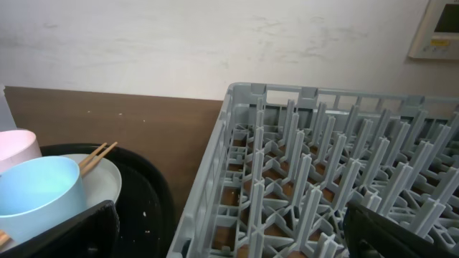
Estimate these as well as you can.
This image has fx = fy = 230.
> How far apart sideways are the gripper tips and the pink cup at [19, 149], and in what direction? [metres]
From here, 0.242 m left.
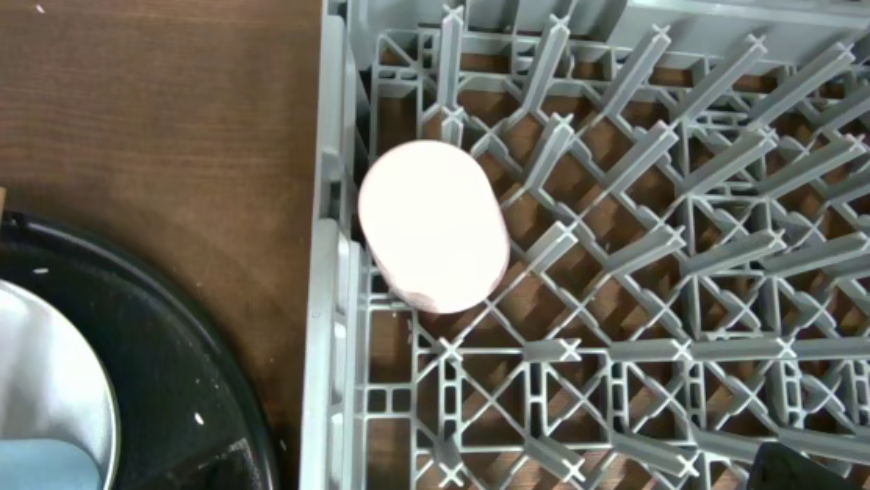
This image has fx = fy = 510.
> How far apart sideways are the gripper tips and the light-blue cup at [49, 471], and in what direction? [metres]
From here, 0.213 m left.
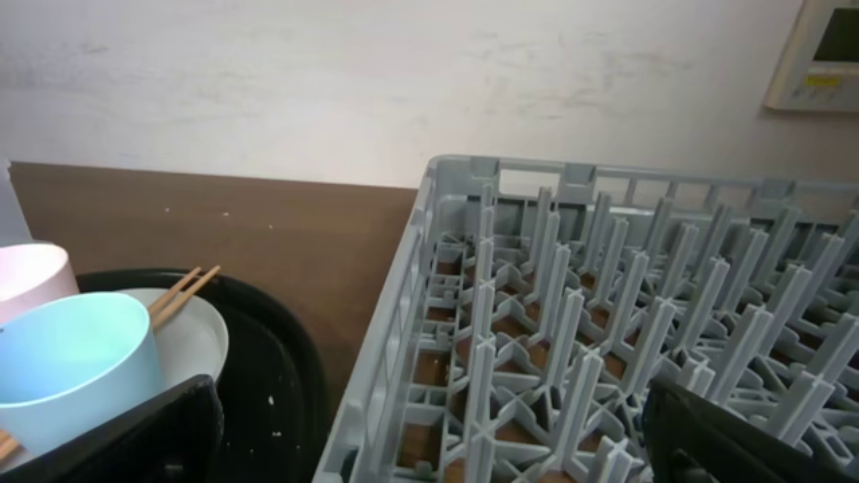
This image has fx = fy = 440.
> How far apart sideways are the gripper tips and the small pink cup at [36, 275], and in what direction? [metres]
From here, 0.255 m left.
